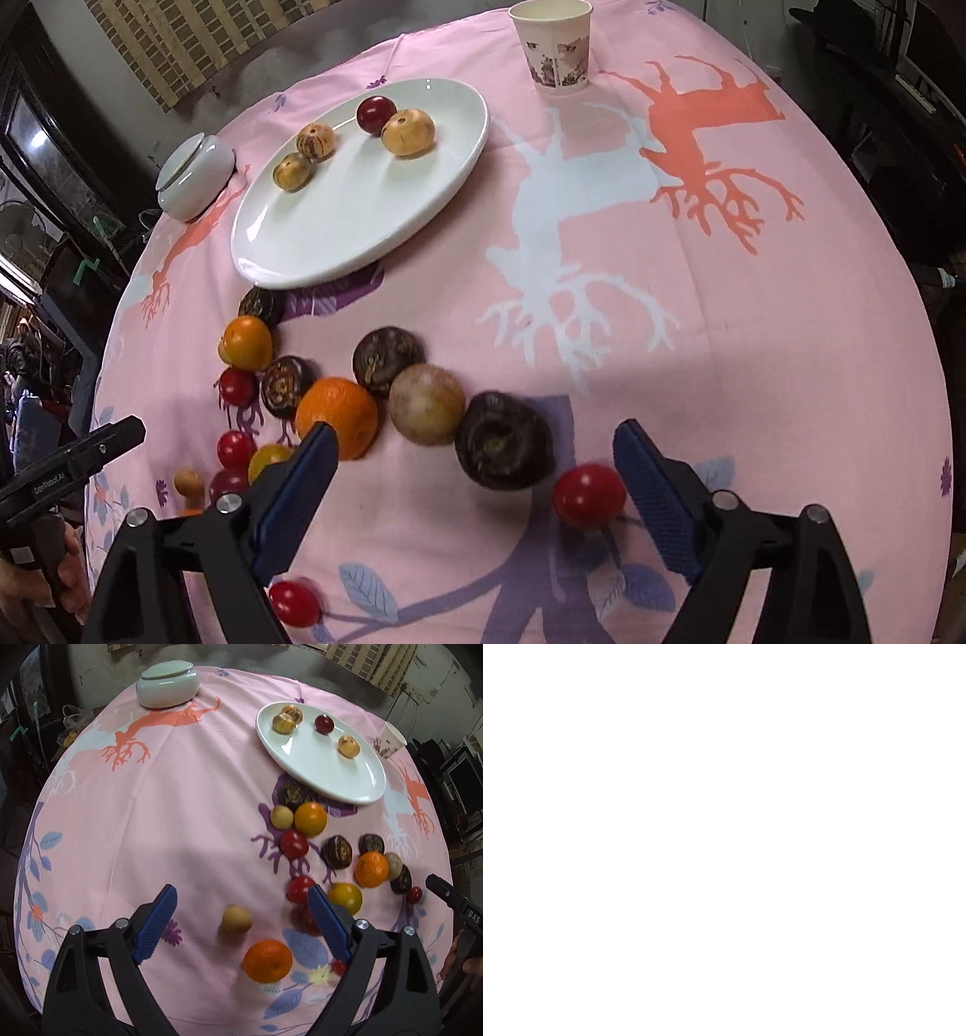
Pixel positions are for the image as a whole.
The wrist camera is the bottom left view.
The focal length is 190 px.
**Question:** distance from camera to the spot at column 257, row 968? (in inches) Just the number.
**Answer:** 5

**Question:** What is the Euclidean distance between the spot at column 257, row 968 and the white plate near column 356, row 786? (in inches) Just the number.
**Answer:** 12

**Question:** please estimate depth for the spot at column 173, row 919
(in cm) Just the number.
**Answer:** 16

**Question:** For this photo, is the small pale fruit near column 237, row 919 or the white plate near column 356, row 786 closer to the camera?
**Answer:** small pale fruit

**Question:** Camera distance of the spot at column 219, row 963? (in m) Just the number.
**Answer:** 0.15

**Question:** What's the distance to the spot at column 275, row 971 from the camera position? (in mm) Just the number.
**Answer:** 128

